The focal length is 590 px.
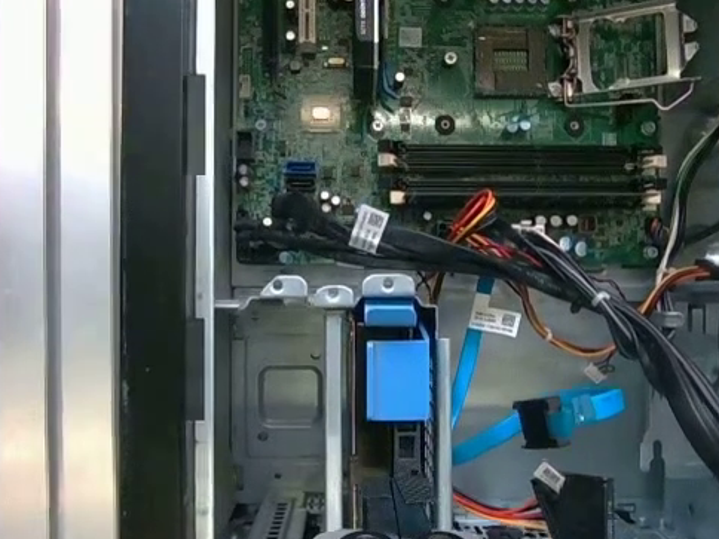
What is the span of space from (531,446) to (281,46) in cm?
26.2

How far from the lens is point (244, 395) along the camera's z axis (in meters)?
0.34

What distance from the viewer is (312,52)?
1.105ft

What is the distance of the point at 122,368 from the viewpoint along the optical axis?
0.576ft

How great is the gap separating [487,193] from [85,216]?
236 millimetres

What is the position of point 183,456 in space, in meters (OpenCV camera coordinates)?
(-0.053, 0.056, 0.176)

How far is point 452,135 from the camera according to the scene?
1.115 ft

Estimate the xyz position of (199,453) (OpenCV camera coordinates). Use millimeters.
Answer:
(-49, 57, 181)

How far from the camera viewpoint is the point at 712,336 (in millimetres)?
286

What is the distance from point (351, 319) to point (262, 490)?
188mm

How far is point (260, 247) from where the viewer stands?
328mm

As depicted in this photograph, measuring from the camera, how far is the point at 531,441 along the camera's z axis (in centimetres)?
16.9

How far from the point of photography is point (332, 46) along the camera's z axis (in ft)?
1.11

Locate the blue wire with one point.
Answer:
(490, 437)

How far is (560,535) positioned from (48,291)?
308 mm

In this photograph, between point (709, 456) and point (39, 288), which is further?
point (39, 288)

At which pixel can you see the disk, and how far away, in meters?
(398,379), 0.193 meters

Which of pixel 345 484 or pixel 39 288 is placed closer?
pixel 345 484

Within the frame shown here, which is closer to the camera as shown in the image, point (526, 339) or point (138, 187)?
point (138, 187)
